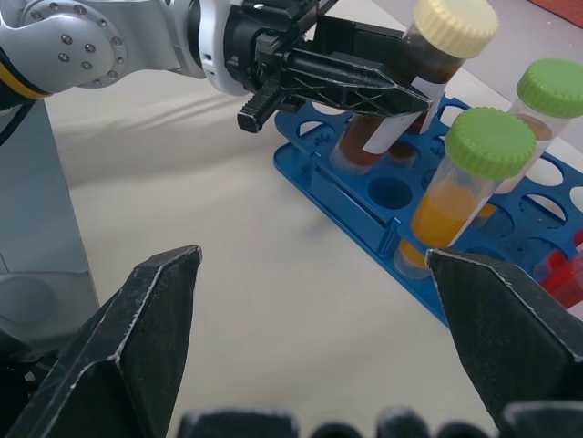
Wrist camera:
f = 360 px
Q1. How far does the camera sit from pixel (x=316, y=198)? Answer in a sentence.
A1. From the lens, pixel (x=316, y=198) is about 0.272 meters away.

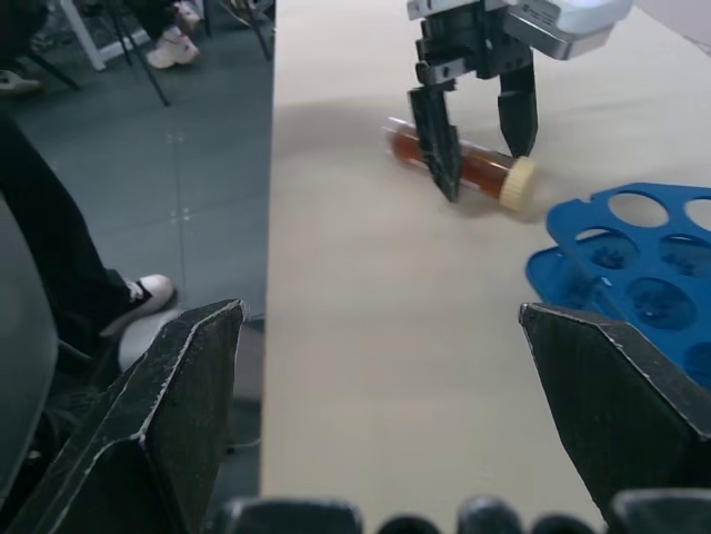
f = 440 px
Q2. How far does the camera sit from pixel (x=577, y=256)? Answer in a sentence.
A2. From the lens, pixel (x=577, y=256) is about 0.211 meters away.

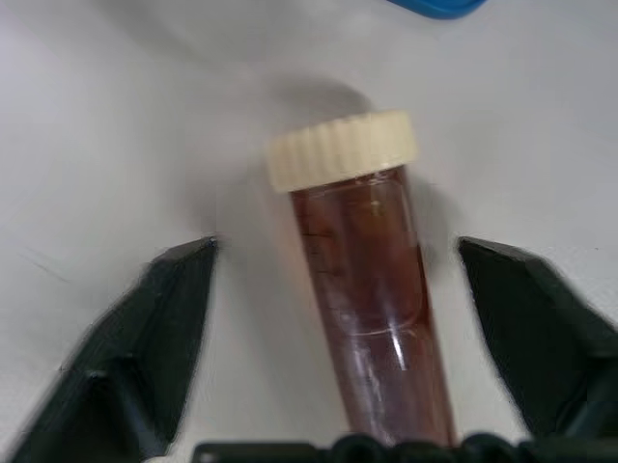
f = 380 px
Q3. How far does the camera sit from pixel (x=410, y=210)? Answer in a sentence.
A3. From the lens, pixel (x=410, y=210) is about 0.097 meters away.

